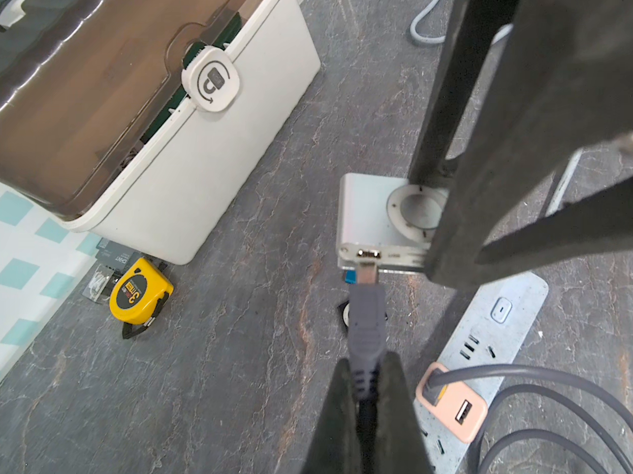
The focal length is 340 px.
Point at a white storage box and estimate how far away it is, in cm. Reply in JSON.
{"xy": [161, 205], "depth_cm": 32.8}
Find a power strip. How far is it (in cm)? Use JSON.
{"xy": [483, 343], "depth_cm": 26.0}
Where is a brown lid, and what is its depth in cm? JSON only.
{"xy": [36, 100], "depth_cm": 23.6}
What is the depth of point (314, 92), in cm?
47.5
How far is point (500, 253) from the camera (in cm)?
8.9
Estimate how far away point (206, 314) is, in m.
0.36
